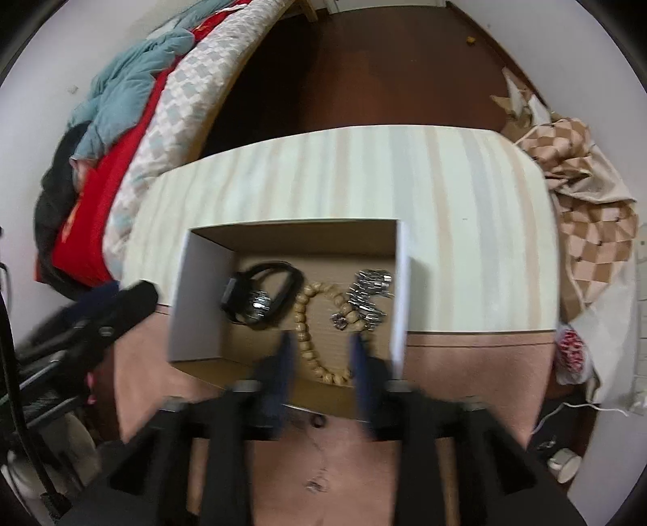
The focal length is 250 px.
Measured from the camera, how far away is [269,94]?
99.5 centimetres

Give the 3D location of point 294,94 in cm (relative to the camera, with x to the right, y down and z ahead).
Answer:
(-12.9, -84.8, 94.1)

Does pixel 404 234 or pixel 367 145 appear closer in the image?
pixel 404 234

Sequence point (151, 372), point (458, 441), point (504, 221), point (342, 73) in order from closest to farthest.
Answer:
point (458, 441), point (504, 221), point (151, 372), point (342, 73)

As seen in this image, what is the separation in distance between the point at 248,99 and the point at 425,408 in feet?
4.692

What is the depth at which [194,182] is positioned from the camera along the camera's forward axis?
318 mm

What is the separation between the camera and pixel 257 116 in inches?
38.34

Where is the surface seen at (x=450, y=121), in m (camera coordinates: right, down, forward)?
(0.467, -0.555, 0.688)

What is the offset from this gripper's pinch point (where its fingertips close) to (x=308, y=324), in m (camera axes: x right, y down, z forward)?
(-0.013, 0.007, 0.089)

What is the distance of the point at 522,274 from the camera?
6.49 inches

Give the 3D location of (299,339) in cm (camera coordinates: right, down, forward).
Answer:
(-2.0, 5.7, 21.6)

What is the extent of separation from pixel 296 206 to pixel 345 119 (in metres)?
0.780

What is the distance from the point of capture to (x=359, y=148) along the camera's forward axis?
241mm

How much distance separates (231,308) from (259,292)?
33 mm

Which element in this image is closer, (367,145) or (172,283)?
(367,145)

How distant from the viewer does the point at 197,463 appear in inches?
8.86

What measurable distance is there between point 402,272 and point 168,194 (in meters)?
0.382

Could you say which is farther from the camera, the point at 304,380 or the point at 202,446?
the point at 202,446

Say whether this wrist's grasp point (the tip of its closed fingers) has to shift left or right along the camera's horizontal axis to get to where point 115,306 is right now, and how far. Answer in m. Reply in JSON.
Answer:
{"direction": "left", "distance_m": 0.098}

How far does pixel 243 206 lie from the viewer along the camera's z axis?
27.3 centimetres

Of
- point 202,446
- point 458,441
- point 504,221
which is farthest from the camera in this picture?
point 202,446

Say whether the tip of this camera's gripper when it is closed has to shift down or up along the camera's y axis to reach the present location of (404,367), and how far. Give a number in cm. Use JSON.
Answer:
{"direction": "down", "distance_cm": 3.9}

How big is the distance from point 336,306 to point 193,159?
52.5cm

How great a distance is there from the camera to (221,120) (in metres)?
1.053

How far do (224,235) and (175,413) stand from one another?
169 millimetres

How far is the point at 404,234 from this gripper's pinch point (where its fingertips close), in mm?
76

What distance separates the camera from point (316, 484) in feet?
0.597
